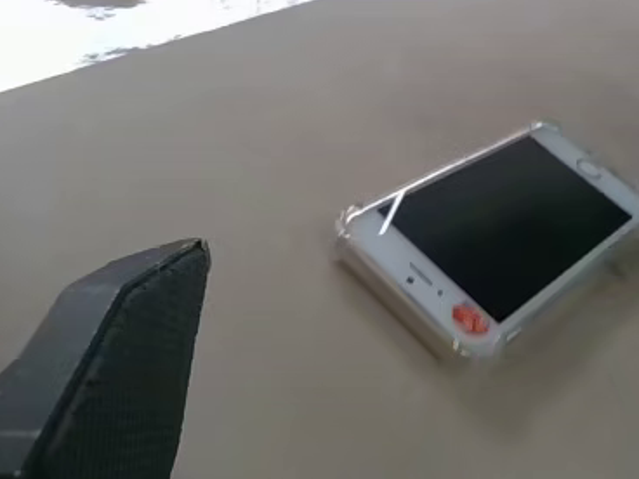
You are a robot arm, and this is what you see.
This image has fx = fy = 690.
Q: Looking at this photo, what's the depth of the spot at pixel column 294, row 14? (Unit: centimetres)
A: 30.0
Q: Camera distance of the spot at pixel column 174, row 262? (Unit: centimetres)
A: 9.2
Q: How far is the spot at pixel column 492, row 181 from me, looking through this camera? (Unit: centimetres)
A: 24.0
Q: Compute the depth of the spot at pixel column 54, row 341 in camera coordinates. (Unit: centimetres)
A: 7.0
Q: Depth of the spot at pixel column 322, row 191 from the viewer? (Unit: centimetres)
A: 22.4
